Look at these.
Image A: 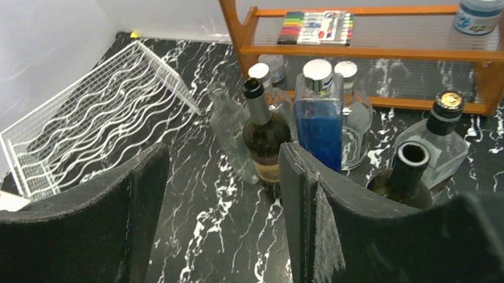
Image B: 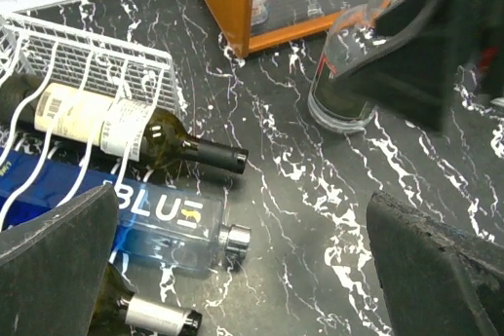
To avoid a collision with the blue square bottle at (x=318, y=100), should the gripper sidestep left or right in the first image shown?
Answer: left
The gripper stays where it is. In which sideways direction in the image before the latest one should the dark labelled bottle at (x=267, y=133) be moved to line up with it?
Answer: left
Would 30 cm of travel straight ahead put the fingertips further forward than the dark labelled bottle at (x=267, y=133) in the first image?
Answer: yes
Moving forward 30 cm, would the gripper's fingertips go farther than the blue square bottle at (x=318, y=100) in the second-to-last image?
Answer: yes
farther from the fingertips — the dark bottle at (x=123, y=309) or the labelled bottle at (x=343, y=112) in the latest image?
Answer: the labelled bottle
